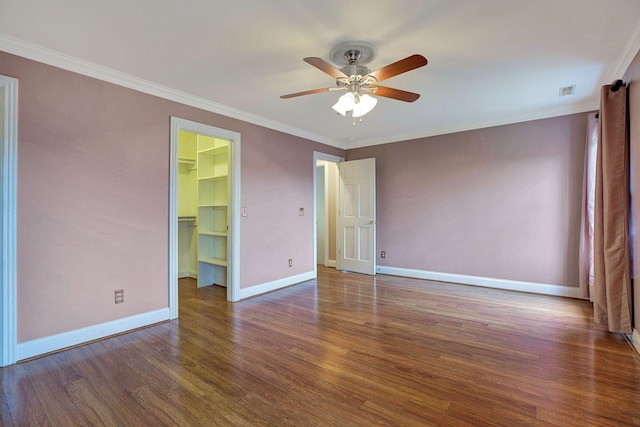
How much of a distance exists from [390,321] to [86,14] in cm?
357

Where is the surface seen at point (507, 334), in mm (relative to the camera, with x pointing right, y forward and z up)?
(1765, 2877, -1139)

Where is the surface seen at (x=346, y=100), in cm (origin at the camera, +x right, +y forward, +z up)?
(21, 243, 90)

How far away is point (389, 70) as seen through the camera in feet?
7.00

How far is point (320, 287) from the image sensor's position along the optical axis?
4.69 m

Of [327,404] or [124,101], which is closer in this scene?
[327,404]

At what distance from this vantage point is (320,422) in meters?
1.70

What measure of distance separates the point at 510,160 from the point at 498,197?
21.5 inches

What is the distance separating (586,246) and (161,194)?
16.5 ft

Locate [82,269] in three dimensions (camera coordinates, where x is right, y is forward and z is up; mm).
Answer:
(-2093, 2693, -494)

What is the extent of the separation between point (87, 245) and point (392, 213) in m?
4.36

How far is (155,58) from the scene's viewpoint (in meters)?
2.59

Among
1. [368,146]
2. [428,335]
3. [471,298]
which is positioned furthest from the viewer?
[368,146]

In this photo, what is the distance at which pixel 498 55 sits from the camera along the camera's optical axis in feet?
8.42

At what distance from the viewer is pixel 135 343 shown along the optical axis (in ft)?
8.89

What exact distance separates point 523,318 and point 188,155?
5341 millimetres

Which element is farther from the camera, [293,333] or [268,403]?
[293,333]

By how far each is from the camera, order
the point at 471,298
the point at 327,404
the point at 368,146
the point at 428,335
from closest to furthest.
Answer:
the point at 327,404 < the point at 428,335 < the point at 471,298 < the point at 368,146

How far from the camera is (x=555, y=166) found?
13.4 ft

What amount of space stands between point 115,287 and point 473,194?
4.77m

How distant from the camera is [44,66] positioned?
249cm

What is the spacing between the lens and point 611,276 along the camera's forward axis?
2.72 m

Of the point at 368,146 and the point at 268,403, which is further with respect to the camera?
the point at 368,146
